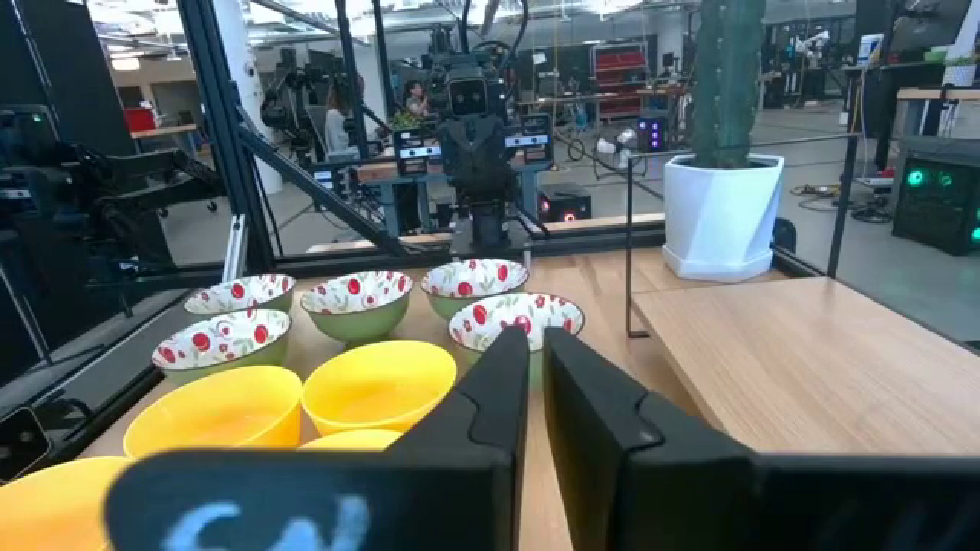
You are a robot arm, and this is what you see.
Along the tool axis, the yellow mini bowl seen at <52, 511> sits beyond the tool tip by 15.0 cm.
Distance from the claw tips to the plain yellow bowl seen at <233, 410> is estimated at 42.0 cm.
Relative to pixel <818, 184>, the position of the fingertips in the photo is lower.
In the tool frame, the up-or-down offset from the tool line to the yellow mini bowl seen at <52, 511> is 20.4 cm down.
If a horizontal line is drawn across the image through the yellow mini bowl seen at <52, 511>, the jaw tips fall above it.
